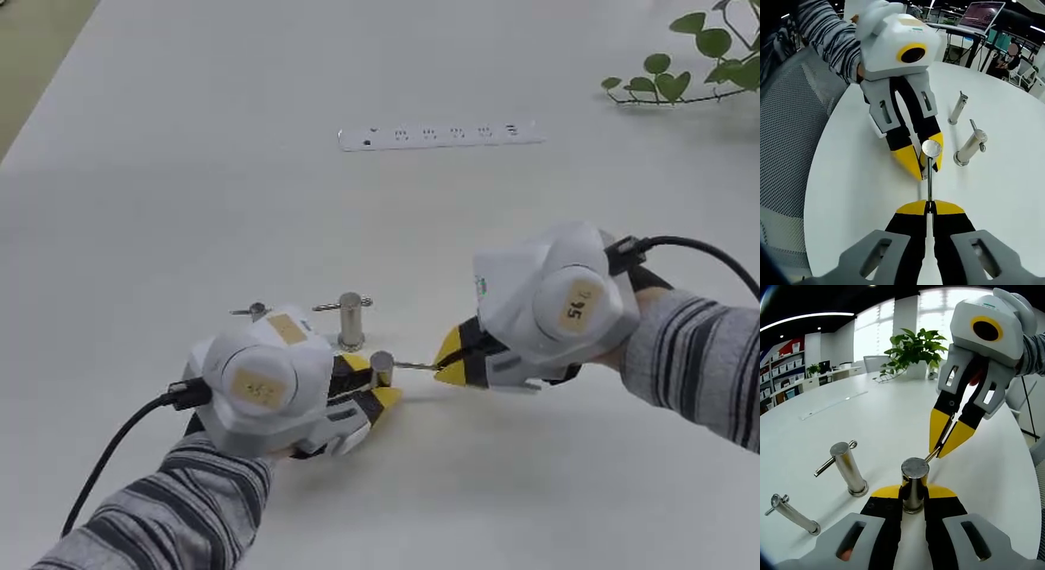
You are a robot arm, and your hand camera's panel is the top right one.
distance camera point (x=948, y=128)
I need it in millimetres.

about 216 millimetres

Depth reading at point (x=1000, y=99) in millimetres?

about 302 millimetres

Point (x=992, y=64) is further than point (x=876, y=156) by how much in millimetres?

about 1194 millimetres

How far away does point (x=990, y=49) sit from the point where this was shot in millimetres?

about 992 millimetres

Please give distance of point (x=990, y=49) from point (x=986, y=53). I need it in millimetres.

about 278 millimetres

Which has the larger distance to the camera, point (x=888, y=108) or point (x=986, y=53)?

point (x=986, y=53)

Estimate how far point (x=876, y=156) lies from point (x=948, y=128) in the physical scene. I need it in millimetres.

about 134 millimetres

